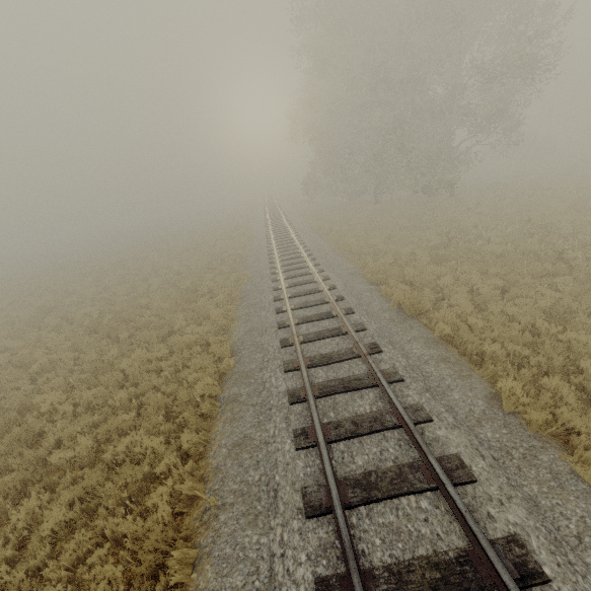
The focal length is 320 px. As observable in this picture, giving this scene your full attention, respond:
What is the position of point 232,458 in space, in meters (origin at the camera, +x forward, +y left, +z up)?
(5.99, 1.18, -3.05)

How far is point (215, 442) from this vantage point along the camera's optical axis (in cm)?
666

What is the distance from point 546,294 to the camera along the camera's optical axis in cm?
1000

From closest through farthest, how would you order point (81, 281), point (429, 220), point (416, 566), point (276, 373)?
1. point (416, 566)
2. point (276, 373)
3. point (429, 220)
4. point (81, 281)

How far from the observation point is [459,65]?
951 inches

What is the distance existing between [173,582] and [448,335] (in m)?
8.50

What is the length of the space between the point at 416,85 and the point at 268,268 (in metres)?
18.6

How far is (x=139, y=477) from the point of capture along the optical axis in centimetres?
603

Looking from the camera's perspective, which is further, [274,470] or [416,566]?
[274,470]

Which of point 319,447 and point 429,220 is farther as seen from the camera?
point 429,220

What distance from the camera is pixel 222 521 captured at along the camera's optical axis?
16.1ft

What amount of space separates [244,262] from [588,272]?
1625 cm

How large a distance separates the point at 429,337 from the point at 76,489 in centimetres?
857

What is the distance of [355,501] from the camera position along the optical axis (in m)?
4.65

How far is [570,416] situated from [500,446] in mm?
1536

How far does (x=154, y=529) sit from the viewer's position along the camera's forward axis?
194 inches

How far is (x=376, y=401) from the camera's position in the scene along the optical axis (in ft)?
21.4

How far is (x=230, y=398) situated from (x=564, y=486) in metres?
6.12

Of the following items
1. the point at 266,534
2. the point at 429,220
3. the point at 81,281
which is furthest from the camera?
the point at 81,281

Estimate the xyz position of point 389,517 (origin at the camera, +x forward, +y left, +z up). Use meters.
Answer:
(4.42, -1.27, -3.01)

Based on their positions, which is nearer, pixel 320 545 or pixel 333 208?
pixel 320 545

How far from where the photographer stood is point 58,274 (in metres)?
27.9

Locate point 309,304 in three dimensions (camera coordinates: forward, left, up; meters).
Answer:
(11.56, -0.49, -0.33)
